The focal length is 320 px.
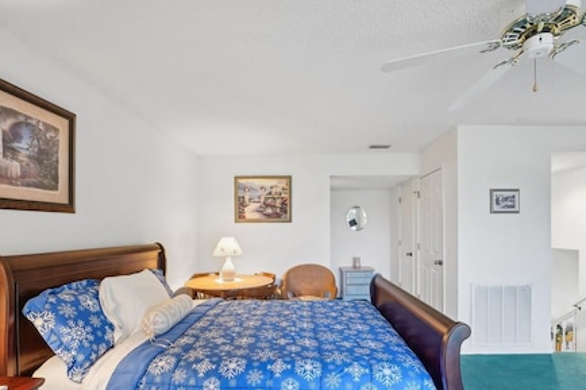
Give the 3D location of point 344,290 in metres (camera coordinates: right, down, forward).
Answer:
(0.84, 1.57, 5.01)

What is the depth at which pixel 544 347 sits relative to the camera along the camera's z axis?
3.25 meters

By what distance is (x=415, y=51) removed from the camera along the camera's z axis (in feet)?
6.40

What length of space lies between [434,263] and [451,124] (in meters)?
1.73

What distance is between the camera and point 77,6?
1.60m

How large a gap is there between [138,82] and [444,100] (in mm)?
2398

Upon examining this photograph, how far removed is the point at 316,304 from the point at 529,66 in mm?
2322

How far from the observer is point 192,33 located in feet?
5.92

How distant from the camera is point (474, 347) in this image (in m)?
3.28

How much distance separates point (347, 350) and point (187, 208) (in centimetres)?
315

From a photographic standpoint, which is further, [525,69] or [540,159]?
[540,159]

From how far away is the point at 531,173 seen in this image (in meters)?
3.45

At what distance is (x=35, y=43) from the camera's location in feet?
6.35

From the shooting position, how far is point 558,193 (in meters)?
5.31

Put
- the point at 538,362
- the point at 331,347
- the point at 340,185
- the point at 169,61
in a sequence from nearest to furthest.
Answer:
the point at 331,347 < the point at 169,61 < the point at 538,362 < the point at 340,185

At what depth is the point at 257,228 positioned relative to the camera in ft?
15.3

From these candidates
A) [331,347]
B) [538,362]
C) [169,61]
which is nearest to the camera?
[331,347]

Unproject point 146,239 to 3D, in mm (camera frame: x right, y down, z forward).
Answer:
(-1412, 453, 3092)

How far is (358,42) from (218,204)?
131 inches

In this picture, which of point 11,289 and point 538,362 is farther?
point 538,362

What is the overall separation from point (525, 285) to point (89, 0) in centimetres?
425

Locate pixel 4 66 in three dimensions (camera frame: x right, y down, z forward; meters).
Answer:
(-1.51, -0.66, 1.78)

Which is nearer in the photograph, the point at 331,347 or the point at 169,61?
the point at 331,347
